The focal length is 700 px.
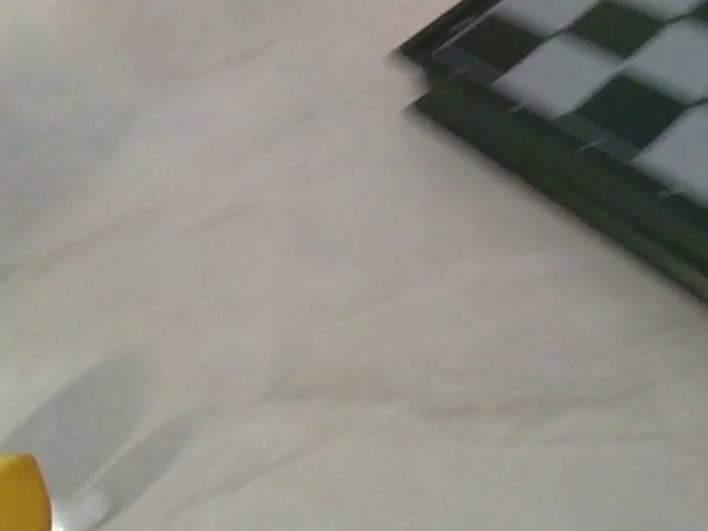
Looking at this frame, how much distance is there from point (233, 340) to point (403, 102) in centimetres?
16.3

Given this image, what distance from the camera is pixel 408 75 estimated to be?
405mm

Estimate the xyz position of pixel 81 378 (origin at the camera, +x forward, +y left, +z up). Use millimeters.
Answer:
(345, 131, -54)

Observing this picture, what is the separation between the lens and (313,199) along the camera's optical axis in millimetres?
370

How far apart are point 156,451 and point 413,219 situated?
15.8cm

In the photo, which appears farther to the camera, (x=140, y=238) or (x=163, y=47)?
(x=163, y=47)

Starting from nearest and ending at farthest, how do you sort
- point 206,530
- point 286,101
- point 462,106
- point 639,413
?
point 639,413
point 206,530
point 462,106
point 286,101

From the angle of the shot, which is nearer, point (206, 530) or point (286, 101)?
point (206, 530)

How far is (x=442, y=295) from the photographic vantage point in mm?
317

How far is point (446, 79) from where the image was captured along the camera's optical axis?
337mm

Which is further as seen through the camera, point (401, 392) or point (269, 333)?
point (269, 333)

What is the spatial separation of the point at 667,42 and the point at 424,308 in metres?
0.166

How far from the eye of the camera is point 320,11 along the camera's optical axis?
463 millimetres

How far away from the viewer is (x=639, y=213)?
27.6cm

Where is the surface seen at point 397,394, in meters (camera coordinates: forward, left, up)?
(0.297, -0.019, -0.053)

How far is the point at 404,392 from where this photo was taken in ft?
0.972

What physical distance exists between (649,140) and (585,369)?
3.86 inches

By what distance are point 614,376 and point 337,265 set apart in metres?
0.136

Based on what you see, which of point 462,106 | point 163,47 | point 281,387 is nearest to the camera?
point 281,387

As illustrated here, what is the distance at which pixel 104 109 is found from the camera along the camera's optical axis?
462 millimetres

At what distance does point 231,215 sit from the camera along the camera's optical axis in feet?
1.245

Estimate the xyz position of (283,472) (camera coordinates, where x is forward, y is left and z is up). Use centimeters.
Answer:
(29.1, 2.8, -8.4)
